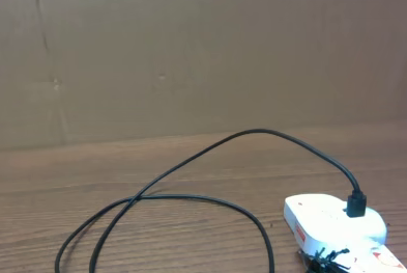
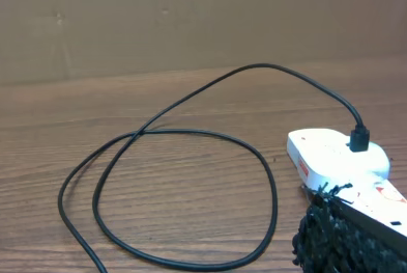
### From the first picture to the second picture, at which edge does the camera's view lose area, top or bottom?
top

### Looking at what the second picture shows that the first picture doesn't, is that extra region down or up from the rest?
down

